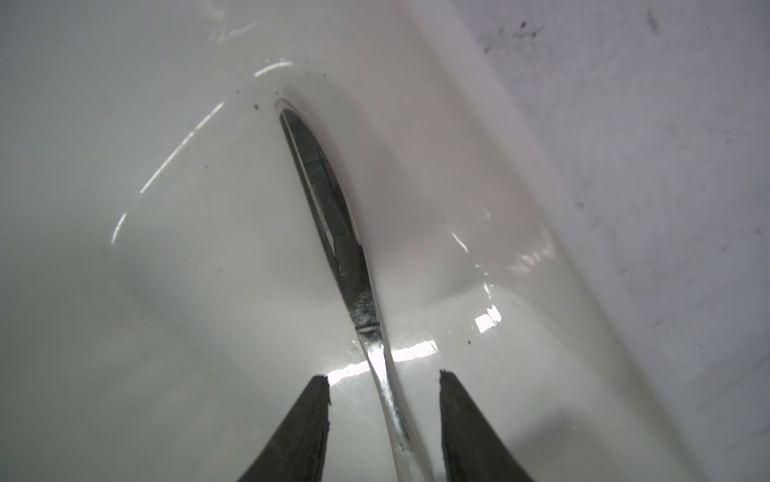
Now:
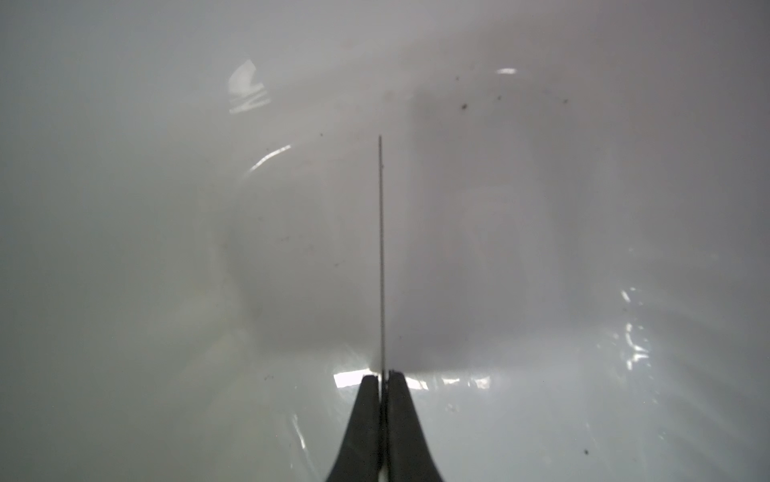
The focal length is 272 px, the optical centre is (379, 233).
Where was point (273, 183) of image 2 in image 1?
[149, 224]
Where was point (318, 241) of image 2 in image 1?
[200, 259]
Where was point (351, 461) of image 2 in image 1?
on the gripper
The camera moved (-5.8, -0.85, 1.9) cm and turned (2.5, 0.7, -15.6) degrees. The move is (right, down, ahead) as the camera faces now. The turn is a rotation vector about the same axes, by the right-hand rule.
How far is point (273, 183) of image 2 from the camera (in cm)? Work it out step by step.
In image 1: (149, 224)
Lens distortion: small
Corrected for the turn = (149, 224) rotated by (-2.5, -0.7, 15.6) degrees = (154, 173)
Disparity in x = 154 - 273 = -119 px
Pixels from centre = 154 - 379 = -225 px
Depth = (focal length · move right - pixels from centre · move ahead) / disparity = (272 · (-5.8) - (-225) · 1.9) / (-119) = (-1577.6 - (-427.5)) / (-119) = -1150.1 / (-119) = 9.7 cm
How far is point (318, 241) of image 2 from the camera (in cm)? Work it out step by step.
In image 1: (200, 259)
Lens distortion: small
Corrected for the turn = (200, 259) rotated by (-2.5, -0.7, 15.6) degrees = (193, 221)
Disparity in x = 193 - 318 = -125 px
Pixels from centre = 193 - 379 = -186 px
Depth = (focal length · move right - pixels from centre · move ahead) / disparity = (272 · (-5.8) - (-186) · 1.9) / (-125) = (-1577.6 - (-353.4)) / (-125) = -1224.2 / (-125) = 9.8 cm
